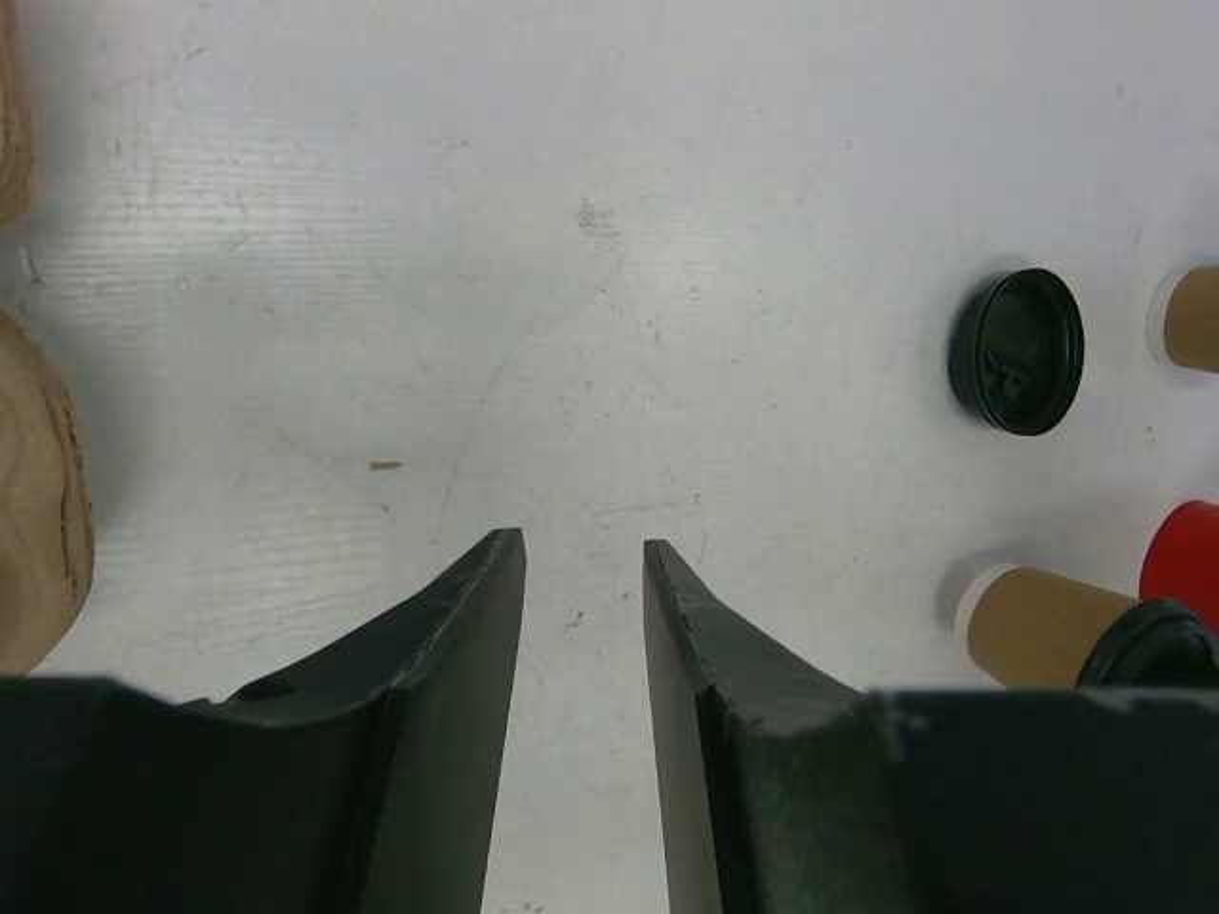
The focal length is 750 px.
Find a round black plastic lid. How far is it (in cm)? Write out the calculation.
Pixel: (1018, 337)
Opposite edges: (1016, 273), (1016, 433)
Size in pixels = 433 - 273 = 160 px
True size: about 8.8 cm
Distance from the camera = focal length * true size / size in pixels = 750 * 8.8 / 160 = 41.3 cm
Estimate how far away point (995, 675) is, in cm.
43.2
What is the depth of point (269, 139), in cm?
24.8
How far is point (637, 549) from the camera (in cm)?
34.8
